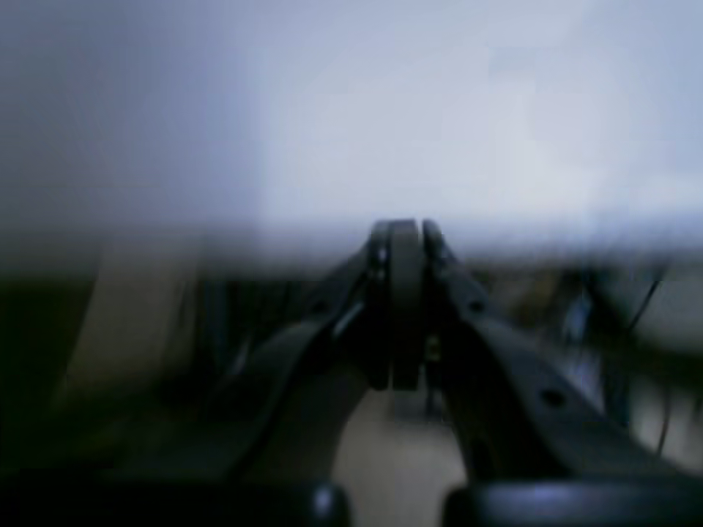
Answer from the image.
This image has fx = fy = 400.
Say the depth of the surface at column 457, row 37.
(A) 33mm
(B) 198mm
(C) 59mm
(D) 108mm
(B)
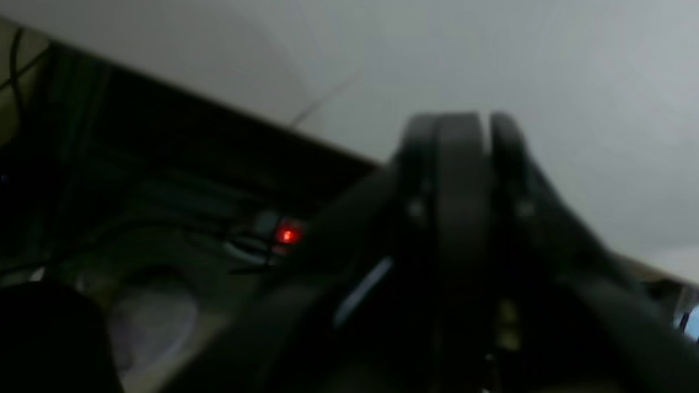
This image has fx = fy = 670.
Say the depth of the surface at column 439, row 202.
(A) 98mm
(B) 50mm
(A)
